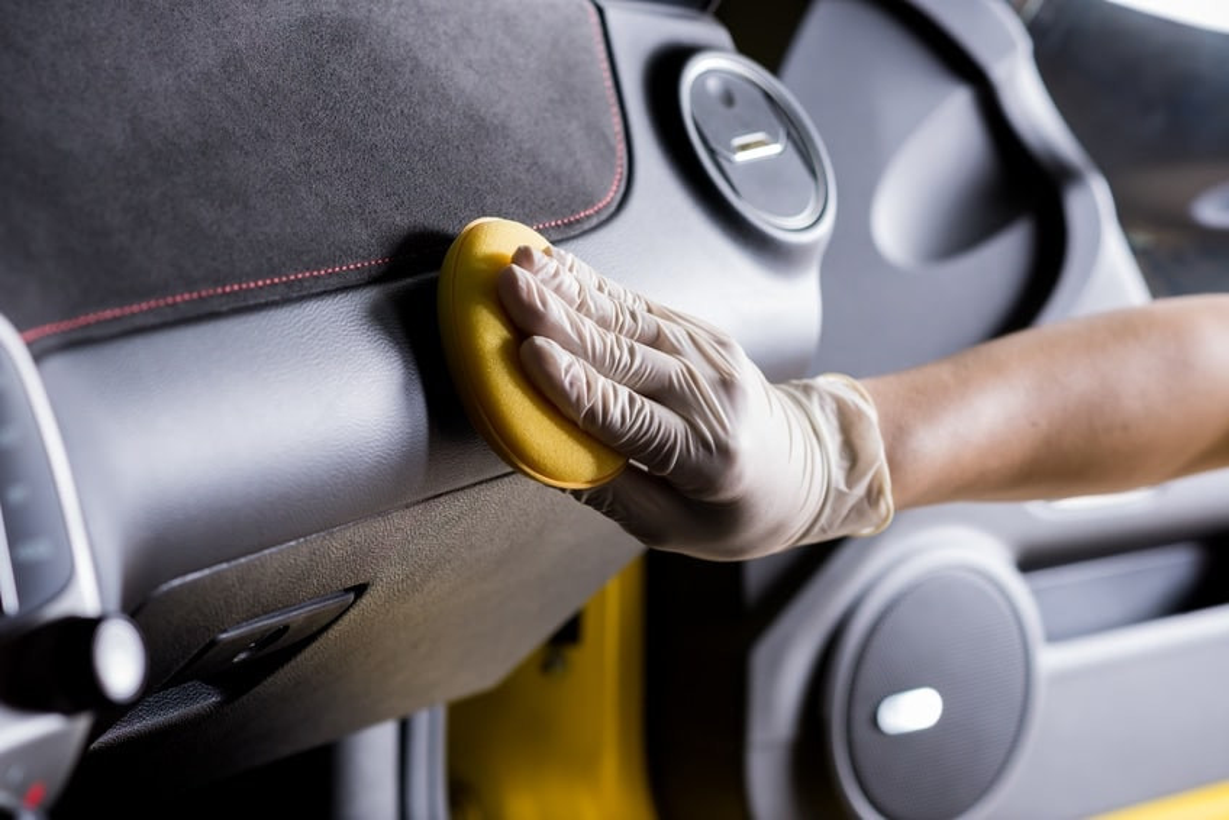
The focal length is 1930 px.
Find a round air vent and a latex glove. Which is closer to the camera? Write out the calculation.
Round air vent: at (755, 142), depth: about 92.2 cm
Latex glove: at (696, 419), depth: about 78.2 cm
Comparison: 78.2 < 92.2
Answer: latex glove
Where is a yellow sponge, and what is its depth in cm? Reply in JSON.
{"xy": [500, 365], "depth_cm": 72.9}
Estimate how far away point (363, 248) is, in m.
0.75
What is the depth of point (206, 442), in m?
0.69
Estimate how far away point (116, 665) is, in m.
0.63
